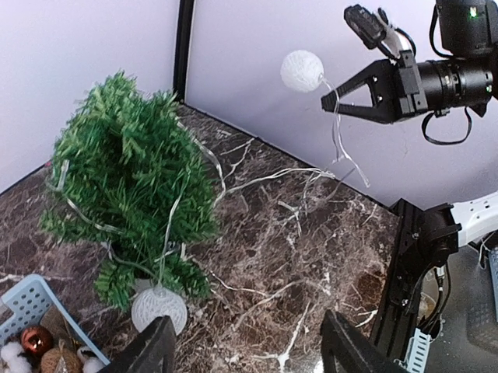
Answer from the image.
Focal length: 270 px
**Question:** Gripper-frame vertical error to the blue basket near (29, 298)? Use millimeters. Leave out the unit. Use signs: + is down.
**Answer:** 139

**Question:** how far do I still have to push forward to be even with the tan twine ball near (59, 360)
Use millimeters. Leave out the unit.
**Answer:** 42

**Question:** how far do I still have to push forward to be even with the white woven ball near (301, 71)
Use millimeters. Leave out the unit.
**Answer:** 227

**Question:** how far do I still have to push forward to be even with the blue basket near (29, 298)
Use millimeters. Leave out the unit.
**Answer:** 99

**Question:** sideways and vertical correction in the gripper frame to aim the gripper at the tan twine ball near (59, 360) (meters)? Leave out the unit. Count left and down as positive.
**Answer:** 0.202, 0.167

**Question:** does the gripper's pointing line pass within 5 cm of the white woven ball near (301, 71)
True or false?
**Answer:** false

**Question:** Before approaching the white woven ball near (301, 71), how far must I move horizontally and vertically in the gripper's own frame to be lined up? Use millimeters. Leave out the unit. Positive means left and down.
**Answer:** -59, -93

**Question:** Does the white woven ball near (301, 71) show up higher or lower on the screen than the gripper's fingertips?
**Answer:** higher

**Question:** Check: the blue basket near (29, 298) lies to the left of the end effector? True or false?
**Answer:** true

